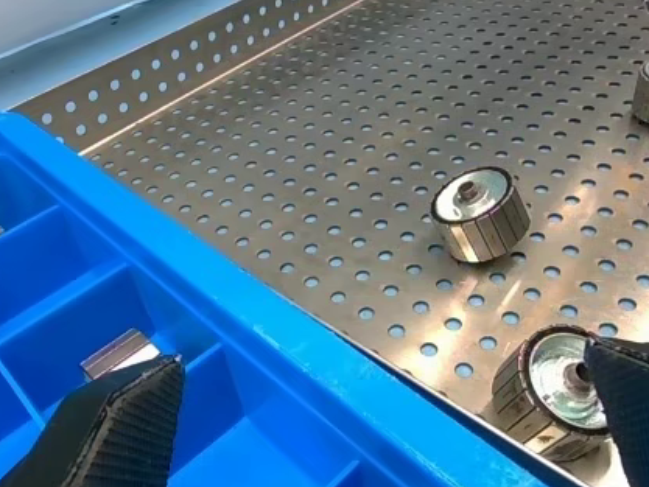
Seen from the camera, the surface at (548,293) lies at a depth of 24.1 cm.
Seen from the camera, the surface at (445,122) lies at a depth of 35.1 cm.
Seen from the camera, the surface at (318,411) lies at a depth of 13.7 cm.
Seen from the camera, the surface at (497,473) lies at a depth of 10.8 cm.
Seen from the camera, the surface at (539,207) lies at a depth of 28.2 cm.
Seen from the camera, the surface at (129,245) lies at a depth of 18.6 cm.
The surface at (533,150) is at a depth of 31.9 cm.
